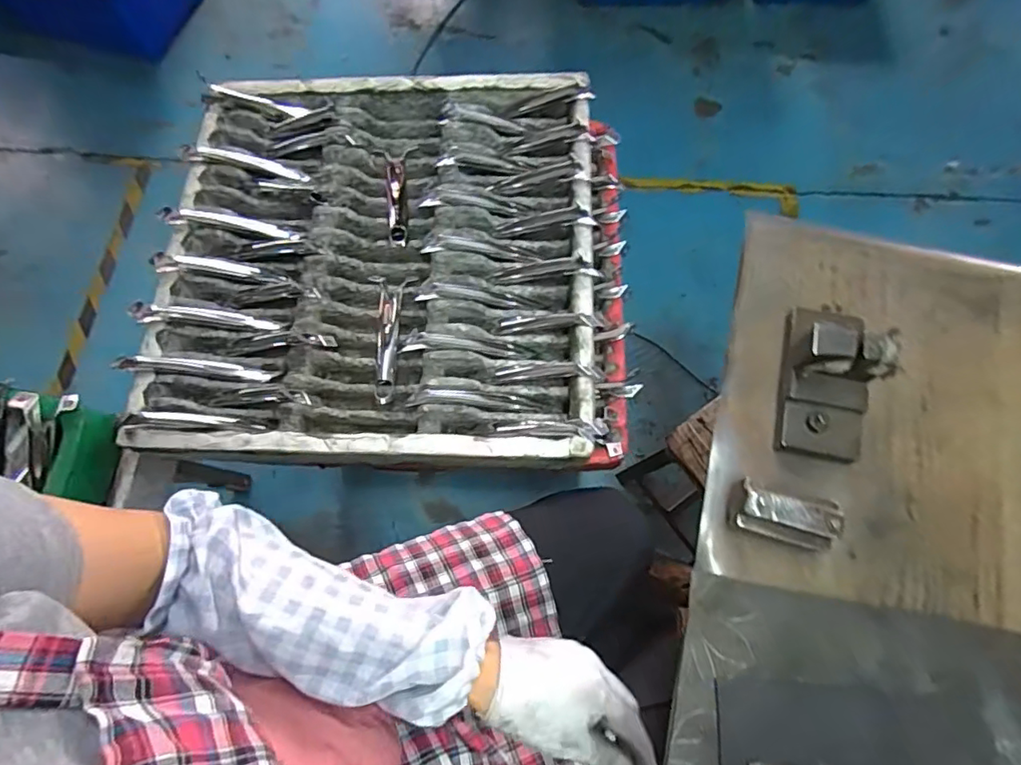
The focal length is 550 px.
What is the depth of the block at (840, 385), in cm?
45.7
